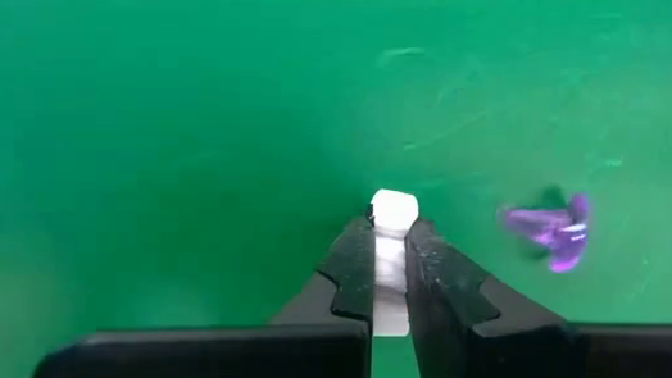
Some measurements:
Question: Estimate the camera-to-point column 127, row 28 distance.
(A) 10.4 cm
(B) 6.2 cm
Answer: (A) 10.4 cm

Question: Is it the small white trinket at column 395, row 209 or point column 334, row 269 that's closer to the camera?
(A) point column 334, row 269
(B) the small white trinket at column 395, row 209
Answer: (A) point column 334, row 269

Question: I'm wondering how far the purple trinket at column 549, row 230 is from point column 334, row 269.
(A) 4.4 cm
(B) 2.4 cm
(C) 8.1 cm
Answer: (C) 8.1 cm

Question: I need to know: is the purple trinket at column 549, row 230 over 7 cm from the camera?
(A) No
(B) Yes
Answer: (B) Yes

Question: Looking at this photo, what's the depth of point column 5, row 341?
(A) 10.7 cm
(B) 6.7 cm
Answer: (A) 10.7 cm

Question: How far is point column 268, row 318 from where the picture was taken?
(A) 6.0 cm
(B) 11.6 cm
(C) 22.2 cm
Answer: (B) 11.6 cm

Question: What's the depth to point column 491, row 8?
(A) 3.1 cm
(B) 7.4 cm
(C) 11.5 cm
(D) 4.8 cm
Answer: (C) 11.5 cm

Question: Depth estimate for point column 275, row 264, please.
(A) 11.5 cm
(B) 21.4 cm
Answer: (A) 11.5 cm

